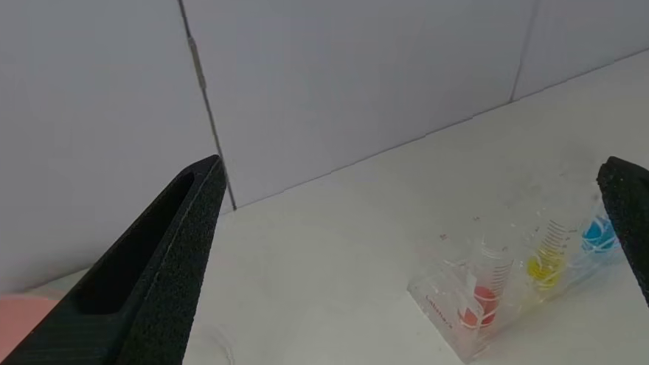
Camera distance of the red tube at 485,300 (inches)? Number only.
13

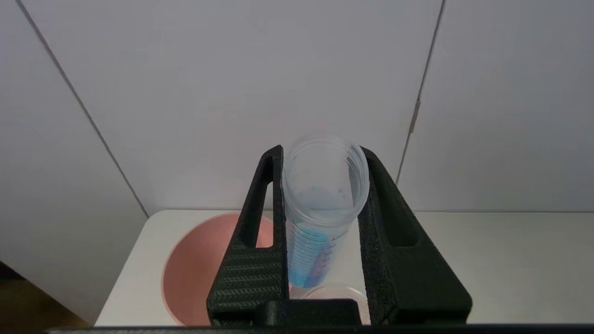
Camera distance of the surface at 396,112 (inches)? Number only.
14

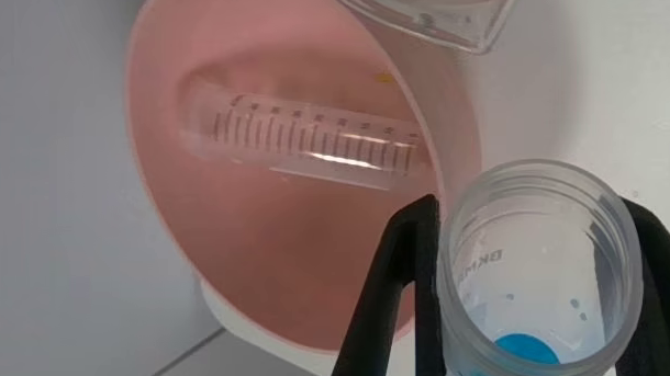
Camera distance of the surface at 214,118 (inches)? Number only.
12

